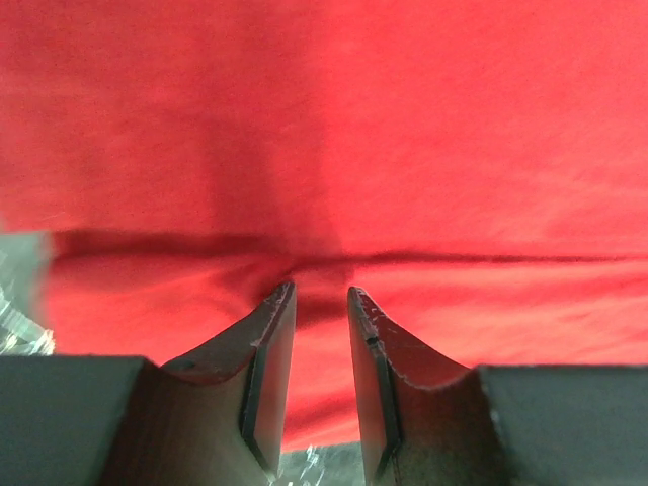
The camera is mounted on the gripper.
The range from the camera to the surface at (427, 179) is 0.142 m.
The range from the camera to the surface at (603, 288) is 0.193 m.
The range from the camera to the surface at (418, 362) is 0.079 m.
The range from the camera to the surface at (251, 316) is 0.110 m.
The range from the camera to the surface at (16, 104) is 0.102 m.
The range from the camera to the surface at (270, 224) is 0.138 m.
